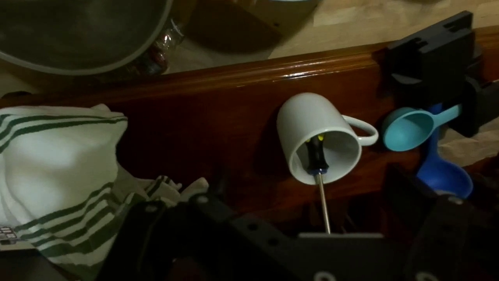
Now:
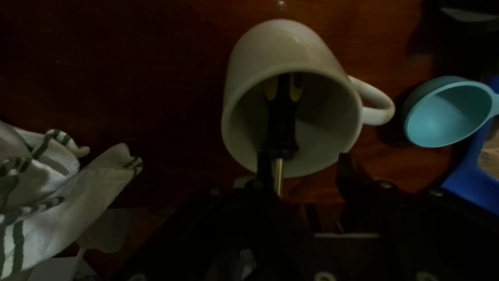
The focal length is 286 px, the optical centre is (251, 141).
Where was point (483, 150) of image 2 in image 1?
[439, 145]
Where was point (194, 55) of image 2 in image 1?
[249, 117]
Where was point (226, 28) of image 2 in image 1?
[268, 100]
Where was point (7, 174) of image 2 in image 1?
[163, 205]
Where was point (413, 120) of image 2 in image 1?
[389, 135]
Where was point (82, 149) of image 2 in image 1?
[178, 185]
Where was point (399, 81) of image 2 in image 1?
[375, 113]
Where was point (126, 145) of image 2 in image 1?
[204, 178]
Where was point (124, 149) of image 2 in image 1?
[204, 181]
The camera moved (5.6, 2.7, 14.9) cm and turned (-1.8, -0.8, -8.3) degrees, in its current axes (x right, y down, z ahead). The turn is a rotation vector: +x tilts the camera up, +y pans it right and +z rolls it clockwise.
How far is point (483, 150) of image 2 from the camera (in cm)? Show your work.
Same point in image 1: (439, 145)
Lens distortion: small
Corrected for the turn = (439, 145) rotated by (1.8, 0.8, 8.3) degrees = (443, 164)
Shift in x = 443 - 483 = -40 px
Pixels from centre = 443 - 251 = 192 px
Depth = (focal length * move right - pixels from centre * move ahead) / shift = (286 * 5.6 - 192 * 14.9) / (-40) = (1601.6 - 2860.8) / (-40) = -1259.2 / (-40) = 31.5 cm
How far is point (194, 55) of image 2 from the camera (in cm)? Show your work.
Same point in image 1: (249, 117)
Lens distortion: small
Corrected for the turn = (249, 117) rotated by (1.8, 0.8, 8.3) degrees = (257, 108)
Shift in x = 257 - 194 = 63 px
Pixels from centre = 257 - 251 = 6 px
Depth = (focal length * move right - pixels from centre * move ahead) / shift = (286 * 5.6 - 6 * 14.9) / 63 = (1601.6 - 89.4) / 63 = 1512.2 / 63 = 24.0 cm
